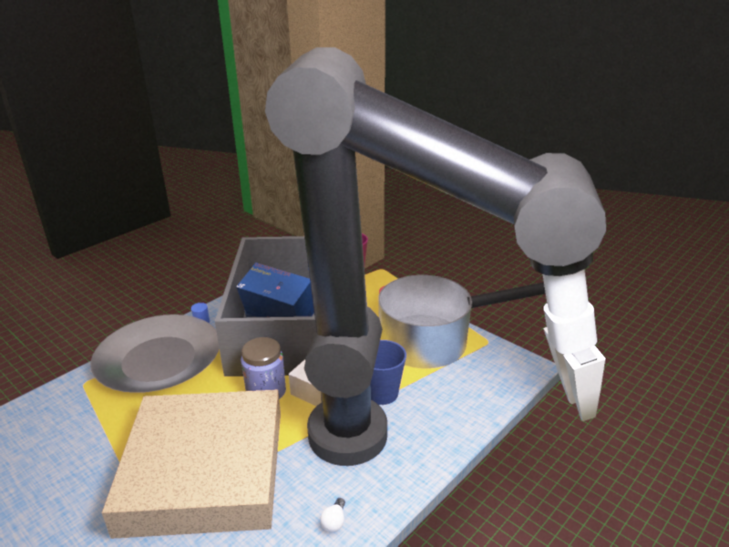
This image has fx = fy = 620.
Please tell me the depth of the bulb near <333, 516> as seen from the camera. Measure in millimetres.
813 mm from the camera.
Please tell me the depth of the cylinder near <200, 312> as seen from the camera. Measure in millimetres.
1213 mm from the camera.
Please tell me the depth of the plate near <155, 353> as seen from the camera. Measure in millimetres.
1151 mm from the camera.
